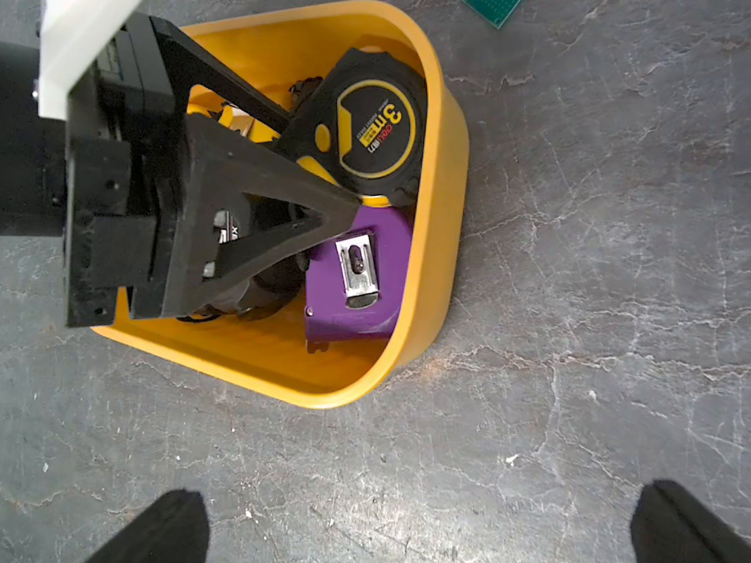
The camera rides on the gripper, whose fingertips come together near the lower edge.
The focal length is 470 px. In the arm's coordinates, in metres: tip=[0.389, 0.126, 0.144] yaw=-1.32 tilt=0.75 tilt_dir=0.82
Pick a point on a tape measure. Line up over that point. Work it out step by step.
Tape measure: at (352, 136)
Going straight down, the gripper lands at: (555, 419)
Error right in the image ≈ -0.075 m
Error up in the image ≈ 0.118 m
Image right, in the arm's axes = (cos(yaw), sin(yaw)) = (cos(-1.32), sin(-1.32)) = (0.248, -0.969)
Image up, in the arm's axes = (-sin(yaw), cos(yaw)) = (0.969, 0.248)
Move = error right × image right + error up × image up = -0.075 × (0.248, -0.969) + 0.118 × (0.969, 0.248) = (0.096, 0.102) m
New position = tip + move = (0.389, 0.126) + (0.096, 0.102) = (0.485, 0.228) m
Length of the move = √(0.096² + 0.102²) = 0.140 m
Lined up already (within 0.02 m)? 0.140 ≥ 0.02, so no
